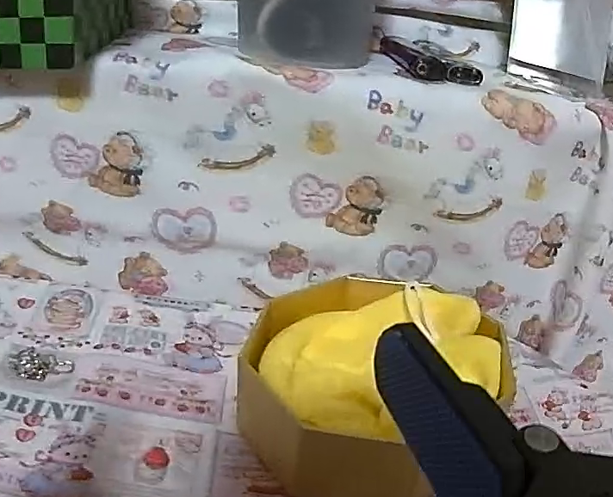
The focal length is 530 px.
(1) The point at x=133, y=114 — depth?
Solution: I'd estimate 0.254m.
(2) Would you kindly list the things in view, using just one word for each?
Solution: Box, cloth, gripper, fabric, container, trinket
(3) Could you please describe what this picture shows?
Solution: A dark gripper reaches over an eight-sided box holding something soft and yellow, on a surface covered with cute patterned fabric, with a few other items around it.
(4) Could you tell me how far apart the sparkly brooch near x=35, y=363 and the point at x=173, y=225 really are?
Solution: They're about 0.106m apart.
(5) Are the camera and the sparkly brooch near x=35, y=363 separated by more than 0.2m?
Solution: yes
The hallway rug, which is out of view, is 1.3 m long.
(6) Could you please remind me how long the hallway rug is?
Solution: It is 1.3 m long.
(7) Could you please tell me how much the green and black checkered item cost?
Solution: I'm sorry, but I can't tell its price from a photo.
